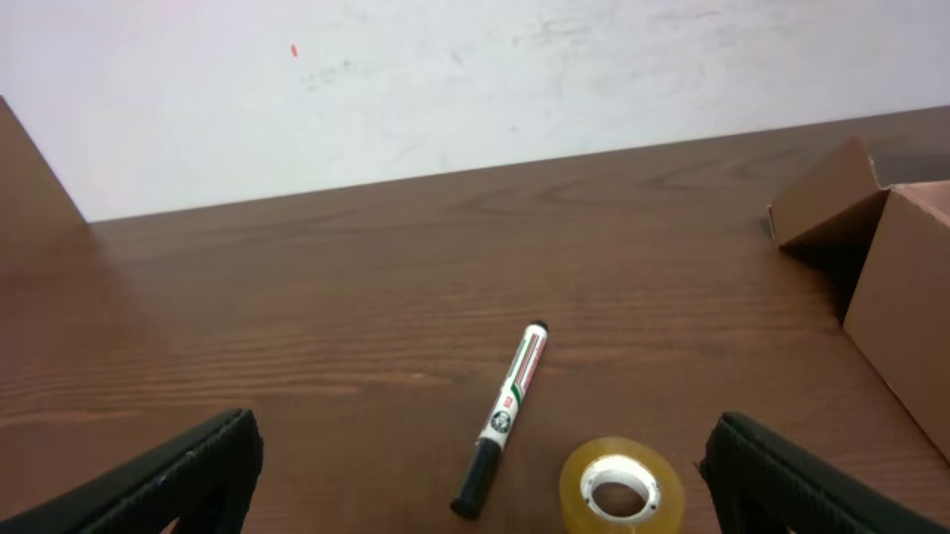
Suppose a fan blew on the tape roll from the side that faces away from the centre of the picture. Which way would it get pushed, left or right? Left.
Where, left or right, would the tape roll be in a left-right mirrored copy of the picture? Left.
